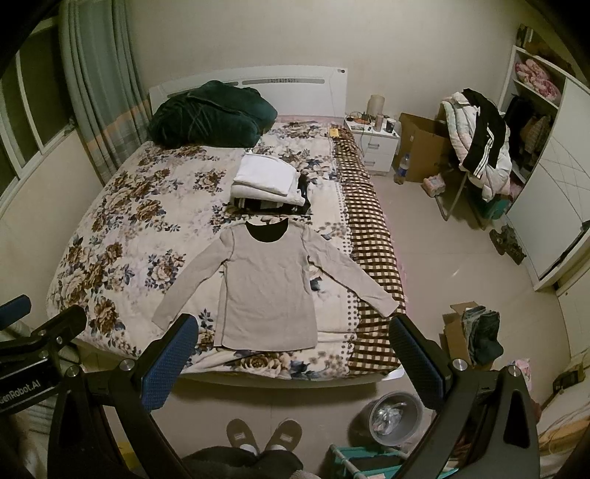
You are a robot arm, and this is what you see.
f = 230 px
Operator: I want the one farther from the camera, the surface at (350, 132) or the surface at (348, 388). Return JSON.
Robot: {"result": "surface at (350, 132)"}
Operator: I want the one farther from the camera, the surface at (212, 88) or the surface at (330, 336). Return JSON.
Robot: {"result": "surface at (212, 88)"}
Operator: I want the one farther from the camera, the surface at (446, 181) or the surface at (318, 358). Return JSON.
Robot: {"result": "surface at (446, 181)"}
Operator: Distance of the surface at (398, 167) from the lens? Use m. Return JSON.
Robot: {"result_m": 1.91}
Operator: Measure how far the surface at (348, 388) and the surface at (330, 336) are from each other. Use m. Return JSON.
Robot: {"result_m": 0.50}
